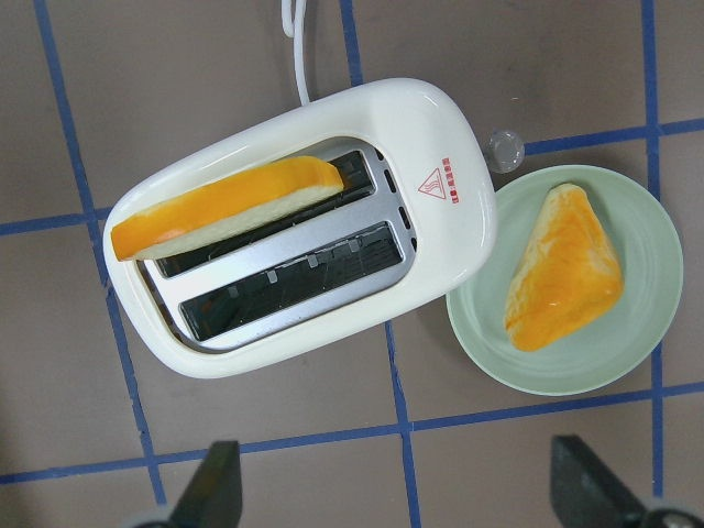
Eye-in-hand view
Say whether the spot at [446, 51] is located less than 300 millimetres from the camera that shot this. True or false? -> false
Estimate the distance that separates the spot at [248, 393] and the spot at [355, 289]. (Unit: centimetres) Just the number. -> 23.7
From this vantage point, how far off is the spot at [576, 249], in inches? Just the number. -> 15.7
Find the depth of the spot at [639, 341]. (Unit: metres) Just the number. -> 0.447
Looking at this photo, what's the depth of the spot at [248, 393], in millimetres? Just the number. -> 480
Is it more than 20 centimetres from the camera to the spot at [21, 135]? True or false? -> true
